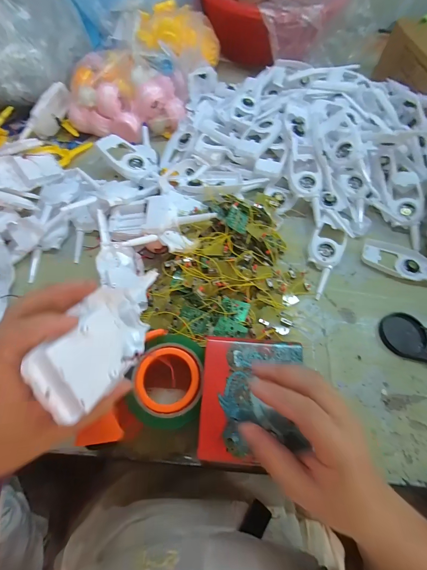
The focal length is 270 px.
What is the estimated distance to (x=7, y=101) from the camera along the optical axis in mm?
548

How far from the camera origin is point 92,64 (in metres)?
0.56

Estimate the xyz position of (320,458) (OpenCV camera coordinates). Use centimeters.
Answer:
(7.0, 11.2, 17.7)

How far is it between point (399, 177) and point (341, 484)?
57.3 cm

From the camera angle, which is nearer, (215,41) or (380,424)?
(380,424)

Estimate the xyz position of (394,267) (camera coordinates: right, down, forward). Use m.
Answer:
(0.315, -0.030, 0.472)

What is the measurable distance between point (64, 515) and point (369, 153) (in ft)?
2.82

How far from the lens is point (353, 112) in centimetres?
52.4

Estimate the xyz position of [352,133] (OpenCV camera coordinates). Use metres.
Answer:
(0.253, -0.275, 0.494)

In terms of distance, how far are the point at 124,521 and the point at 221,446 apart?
194mm

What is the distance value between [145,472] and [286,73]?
2.913 feet

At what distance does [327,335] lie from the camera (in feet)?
1.33

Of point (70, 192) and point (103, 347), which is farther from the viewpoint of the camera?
point (70, 192)

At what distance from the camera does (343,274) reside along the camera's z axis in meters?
0.46

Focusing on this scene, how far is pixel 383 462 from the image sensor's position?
33.1cm

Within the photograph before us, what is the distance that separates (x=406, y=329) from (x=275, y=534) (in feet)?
1.08

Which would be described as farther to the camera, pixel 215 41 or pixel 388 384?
pixel 215 41

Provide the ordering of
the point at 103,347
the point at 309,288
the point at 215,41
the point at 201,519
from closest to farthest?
1. the point at 103,347
2. the point at 201,519
3. the point at 309,288
4. the point at 215,41

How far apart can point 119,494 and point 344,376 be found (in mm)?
352

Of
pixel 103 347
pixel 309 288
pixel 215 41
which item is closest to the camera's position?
pixel 103 347

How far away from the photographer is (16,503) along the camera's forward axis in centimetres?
34.5

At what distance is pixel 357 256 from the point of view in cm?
47.1

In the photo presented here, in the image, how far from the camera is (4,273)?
418 millimetres
